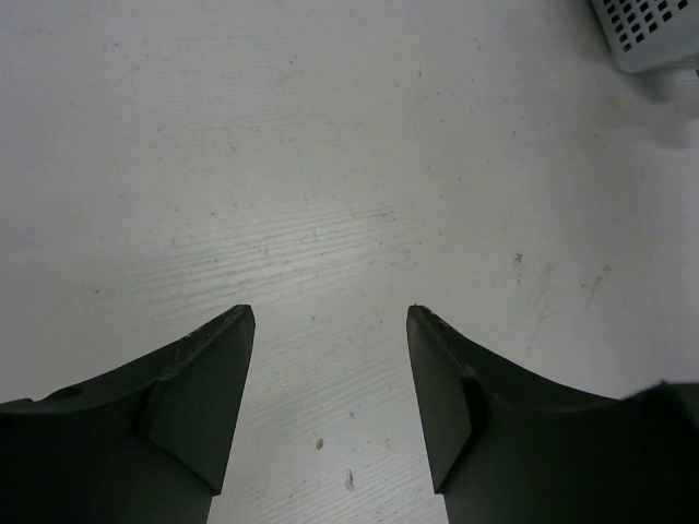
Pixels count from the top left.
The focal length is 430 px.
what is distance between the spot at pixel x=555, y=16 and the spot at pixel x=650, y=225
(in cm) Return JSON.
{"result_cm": 22.1}
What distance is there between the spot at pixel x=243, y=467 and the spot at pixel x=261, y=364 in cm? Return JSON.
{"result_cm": 5.3}
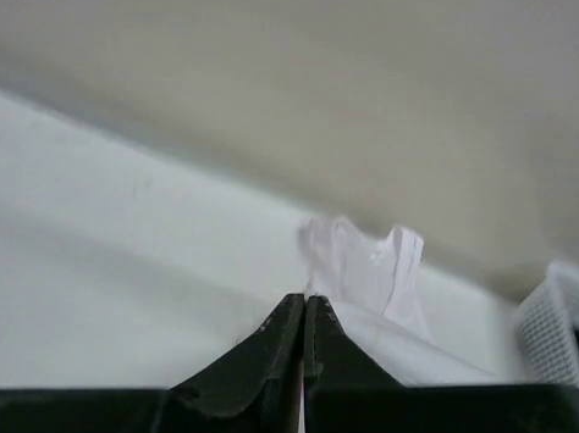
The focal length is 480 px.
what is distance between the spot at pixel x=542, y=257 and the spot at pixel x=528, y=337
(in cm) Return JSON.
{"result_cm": 13.3}
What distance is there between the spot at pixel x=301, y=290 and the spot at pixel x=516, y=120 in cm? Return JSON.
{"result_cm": 32.8}
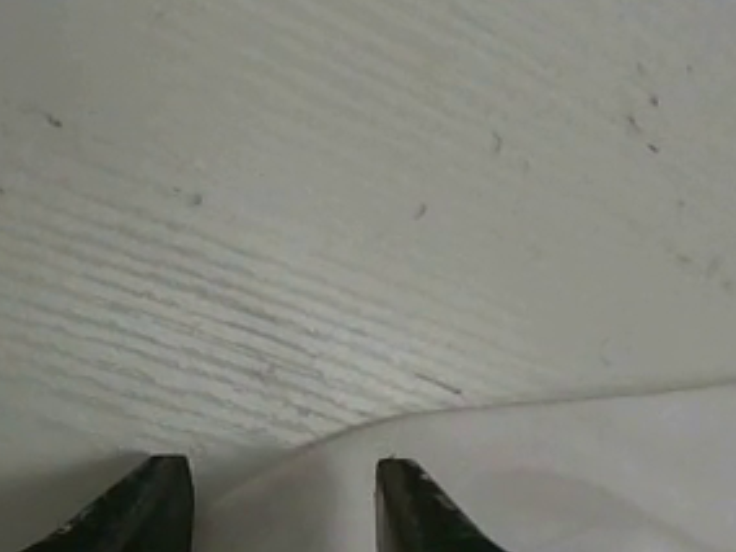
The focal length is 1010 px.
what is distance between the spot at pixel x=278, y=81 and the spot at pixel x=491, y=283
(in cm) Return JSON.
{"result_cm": 5.1}
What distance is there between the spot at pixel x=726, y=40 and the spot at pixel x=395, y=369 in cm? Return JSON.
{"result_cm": 10.1}
